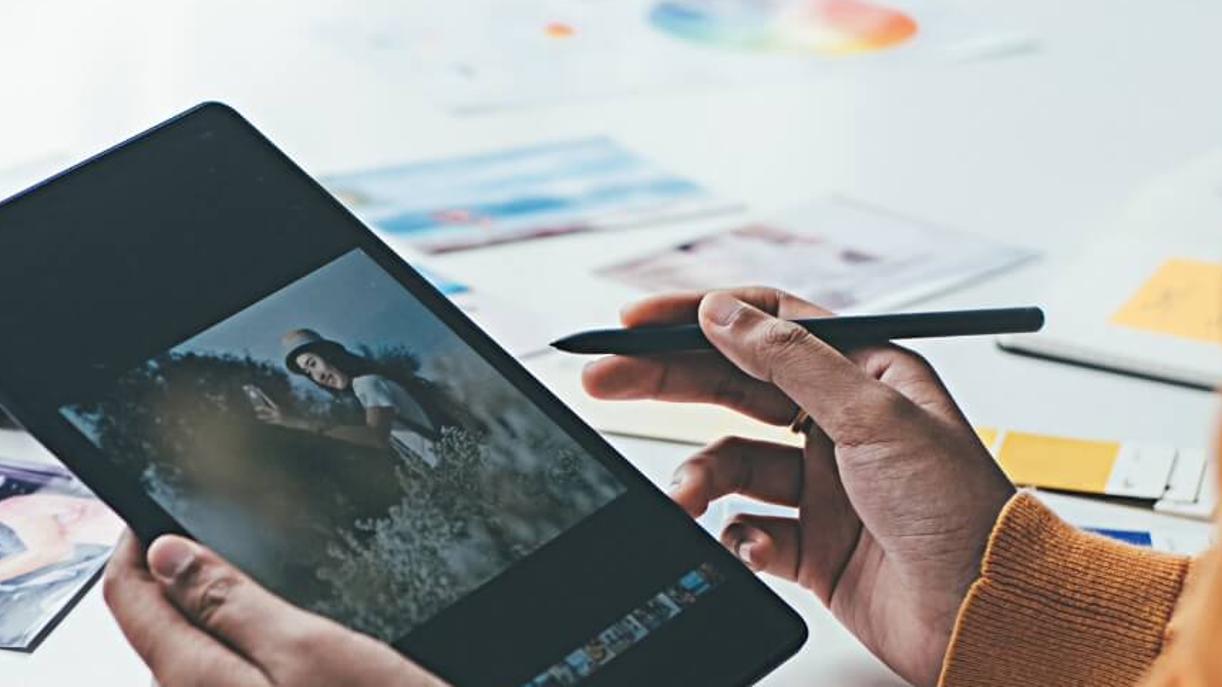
width of the black stylus pen	0.8 cm
the black stylus pen span	14.4 cm
